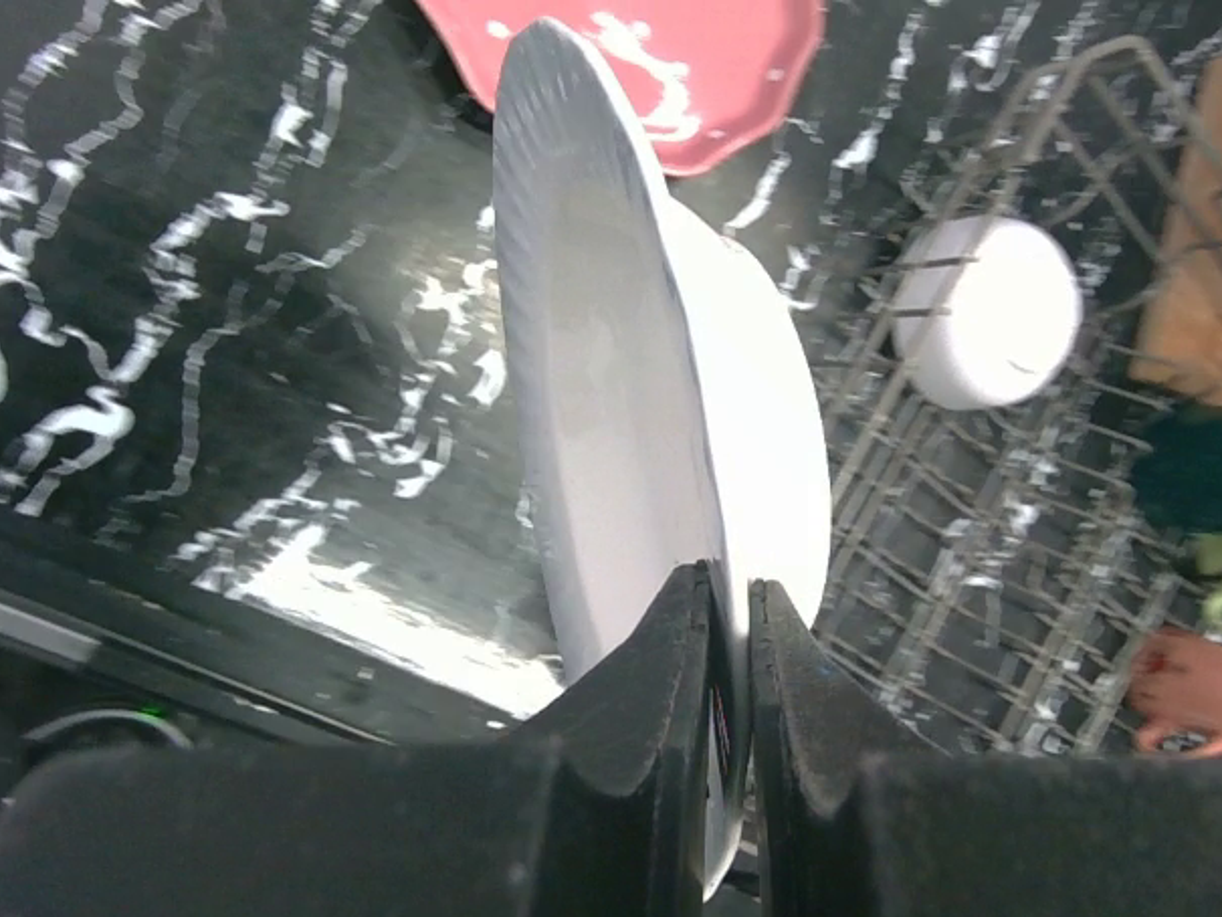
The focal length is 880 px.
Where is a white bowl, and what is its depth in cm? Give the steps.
Position in the image: (988, 310)
Edge pixels: (976, 218), (997, 406)
Size in the image = √((997 − 976)² + (406 − 218)²) = 189 px
Real size ≈ 10.0 cm
Depth = focal length × real size ÷ size in the image = 880 × 10.0 ÷ 189 = 46.6 cm
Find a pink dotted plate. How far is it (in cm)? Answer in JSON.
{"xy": [711, 71], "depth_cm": 41.6}
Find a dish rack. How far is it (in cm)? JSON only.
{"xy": [1035, 526], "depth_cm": 57.0}
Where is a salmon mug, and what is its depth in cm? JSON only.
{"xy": [1216, 693], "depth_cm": 57.2}
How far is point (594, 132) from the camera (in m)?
0.15
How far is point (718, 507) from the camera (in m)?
0.12
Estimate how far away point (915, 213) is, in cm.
49.4
